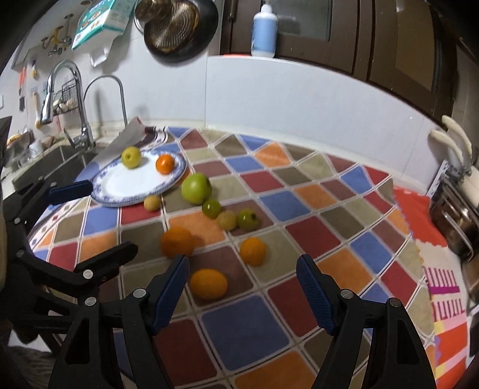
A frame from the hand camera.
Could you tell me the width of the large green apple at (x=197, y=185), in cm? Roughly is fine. About 5 centimeters.
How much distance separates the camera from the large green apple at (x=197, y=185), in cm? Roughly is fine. About 27 centimeters.
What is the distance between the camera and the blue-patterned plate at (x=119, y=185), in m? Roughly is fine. About 0.31 meters.
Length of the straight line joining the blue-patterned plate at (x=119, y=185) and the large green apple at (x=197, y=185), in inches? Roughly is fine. About 7 inches.
